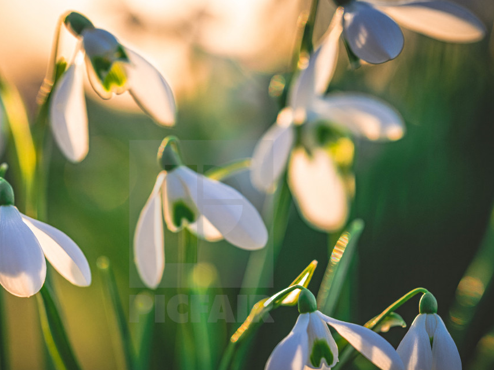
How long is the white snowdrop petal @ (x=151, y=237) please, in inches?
about 0.8 inches
